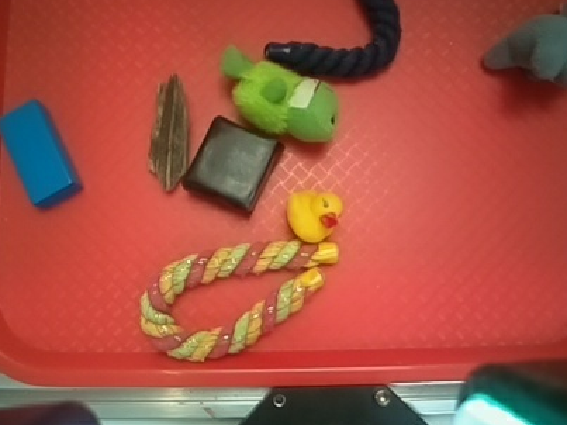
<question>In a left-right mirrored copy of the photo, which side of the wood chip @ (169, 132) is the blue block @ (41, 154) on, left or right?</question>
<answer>right</answer>
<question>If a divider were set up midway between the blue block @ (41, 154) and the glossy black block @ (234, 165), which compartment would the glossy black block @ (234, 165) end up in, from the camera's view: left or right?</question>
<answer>right</answer>
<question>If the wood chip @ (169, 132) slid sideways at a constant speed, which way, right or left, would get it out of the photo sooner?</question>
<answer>left</answer>
